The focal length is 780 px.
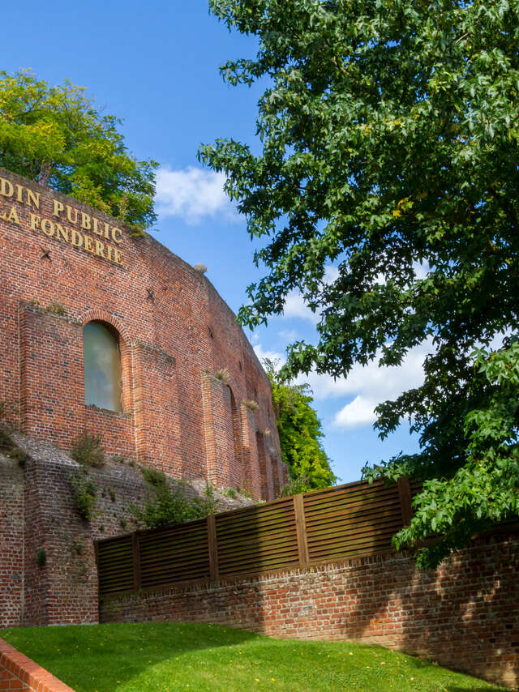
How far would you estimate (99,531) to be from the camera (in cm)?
1576

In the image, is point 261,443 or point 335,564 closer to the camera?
point 335,564

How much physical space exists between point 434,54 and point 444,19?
0.56 metres

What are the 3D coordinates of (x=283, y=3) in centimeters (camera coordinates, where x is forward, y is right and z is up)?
(1081, 33, 476)

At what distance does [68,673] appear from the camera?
9.06 m

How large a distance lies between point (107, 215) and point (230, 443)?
25.7 feet

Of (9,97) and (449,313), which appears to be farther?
(9,97)

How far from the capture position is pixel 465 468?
28.4ft

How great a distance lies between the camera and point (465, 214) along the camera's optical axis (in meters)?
10.1

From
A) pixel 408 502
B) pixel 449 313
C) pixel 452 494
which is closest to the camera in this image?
pixel 452 494

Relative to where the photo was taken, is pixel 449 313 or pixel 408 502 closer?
pixel 449 313

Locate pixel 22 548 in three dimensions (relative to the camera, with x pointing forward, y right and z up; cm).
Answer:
(1477, -450, -383)

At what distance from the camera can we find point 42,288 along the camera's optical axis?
18.4 m

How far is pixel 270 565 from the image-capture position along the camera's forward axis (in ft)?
44.0

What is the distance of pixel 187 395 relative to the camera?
2253 centimetres

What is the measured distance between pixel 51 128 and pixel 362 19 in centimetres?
2088

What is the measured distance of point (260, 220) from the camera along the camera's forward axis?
11492 millimetres

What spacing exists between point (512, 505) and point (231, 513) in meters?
7.01

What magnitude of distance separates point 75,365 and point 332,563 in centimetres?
841

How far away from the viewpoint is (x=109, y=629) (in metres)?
12.0

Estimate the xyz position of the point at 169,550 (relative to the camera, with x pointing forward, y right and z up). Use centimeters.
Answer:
(1473, -169, -387)

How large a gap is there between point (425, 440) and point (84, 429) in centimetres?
1026

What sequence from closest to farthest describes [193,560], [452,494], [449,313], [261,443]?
[452,494] → [449,313] → [193,560] → [261,443]
